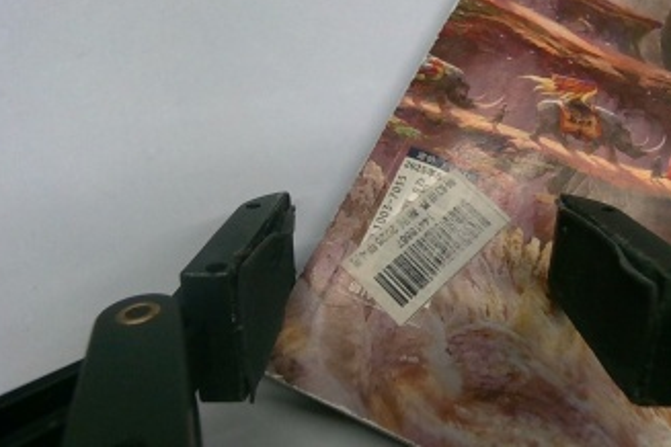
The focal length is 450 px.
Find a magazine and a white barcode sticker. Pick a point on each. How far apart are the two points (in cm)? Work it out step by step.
Magazine: at (604, 160), depth ≈ 12.5 cm
White barcode sticker: at (427, 242), depth ≈ 10.9 cm
Gap across the image ≈ 5.6 cm
Depth gap = 12.5 − 10.9 = 1.6 cm
Straight-line distance = √(gap across the image² + depth gap²) = √(5.6² + 1.6²) = 5.8 cm
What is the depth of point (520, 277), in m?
0.098
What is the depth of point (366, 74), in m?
0.143
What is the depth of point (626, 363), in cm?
7.1
